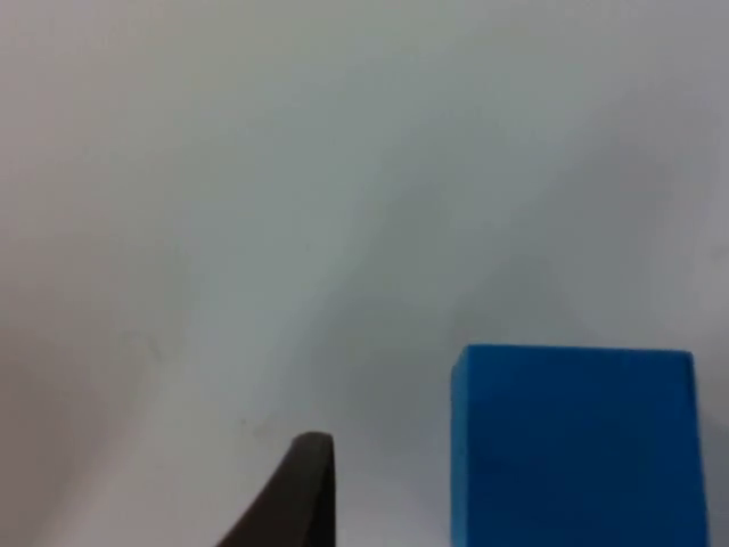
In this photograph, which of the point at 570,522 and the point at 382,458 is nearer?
the point at 570,522

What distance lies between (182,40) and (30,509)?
161 millimetres

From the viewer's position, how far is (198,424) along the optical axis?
209mm

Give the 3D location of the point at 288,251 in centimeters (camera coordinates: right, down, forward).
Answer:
(-2.4, -1.4, 22.3)

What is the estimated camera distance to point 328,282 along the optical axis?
220 millimetres

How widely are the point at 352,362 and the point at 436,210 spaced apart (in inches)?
2.25

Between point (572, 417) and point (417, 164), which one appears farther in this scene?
point (417, 164)

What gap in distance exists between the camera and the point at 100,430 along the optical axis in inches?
8.28

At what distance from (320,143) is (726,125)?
0.439 ft

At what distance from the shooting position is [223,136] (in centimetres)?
23.5

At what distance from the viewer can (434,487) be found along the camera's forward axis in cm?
20.3

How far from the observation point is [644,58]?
23.8 cm

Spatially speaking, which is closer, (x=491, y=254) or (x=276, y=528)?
(x=276, y=528)

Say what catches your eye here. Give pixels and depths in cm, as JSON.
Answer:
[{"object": "table", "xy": [286, 171], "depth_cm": 23.1}]

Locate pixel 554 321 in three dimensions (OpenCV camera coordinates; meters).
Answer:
(0.059, 0.009, 0.214)

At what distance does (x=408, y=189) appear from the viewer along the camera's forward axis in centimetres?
22.8

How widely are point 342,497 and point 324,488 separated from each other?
112 mm

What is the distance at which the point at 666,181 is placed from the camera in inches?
8.90
